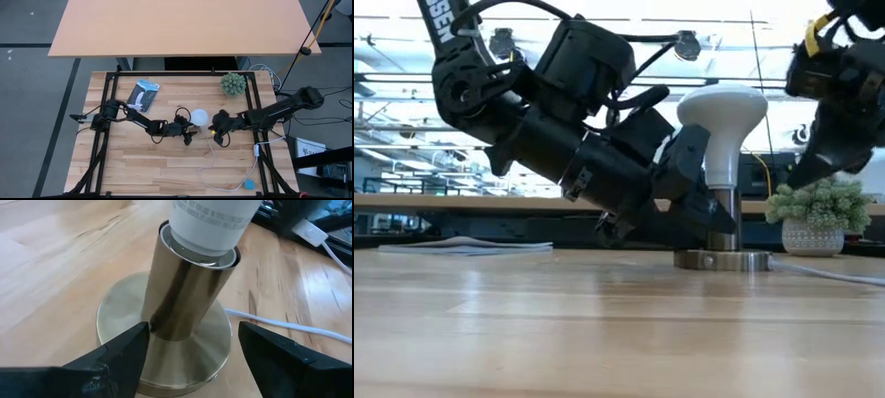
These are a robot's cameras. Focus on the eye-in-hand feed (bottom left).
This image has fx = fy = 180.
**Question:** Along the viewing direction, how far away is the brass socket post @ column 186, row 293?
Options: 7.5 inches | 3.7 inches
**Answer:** 3.7 inches

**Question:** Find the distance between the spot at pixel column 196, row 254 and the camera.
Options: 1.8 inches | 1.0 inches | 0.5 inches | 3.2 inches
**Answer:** 3.2 inches

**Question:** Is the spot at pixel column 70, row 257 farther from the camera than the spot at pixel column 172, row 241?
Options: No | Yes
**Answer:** Yes

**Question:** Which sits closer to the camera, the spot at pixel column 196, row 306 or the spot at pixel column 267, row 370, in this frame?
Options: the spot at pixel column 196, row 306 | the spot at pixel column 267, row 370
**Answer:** the spot at pixel column 267, row 370

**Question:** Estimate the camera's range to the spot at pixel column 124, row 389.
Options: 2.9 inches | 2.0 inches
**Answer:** 2.9 inches

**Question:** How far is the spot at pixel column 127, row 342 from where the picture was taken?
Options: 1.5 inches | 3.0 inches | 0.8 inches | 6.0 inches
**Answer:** 3.0 inches

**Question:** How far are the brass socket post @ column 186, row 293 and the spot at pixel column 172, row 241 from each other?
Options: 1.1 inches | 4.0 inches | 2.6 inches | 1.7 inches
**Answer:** 1.1 inches

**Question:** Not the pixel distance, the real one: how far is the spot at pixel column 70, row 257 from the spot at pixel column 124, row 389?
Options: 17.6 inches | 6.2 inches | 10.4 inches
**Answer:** 6.2 inches

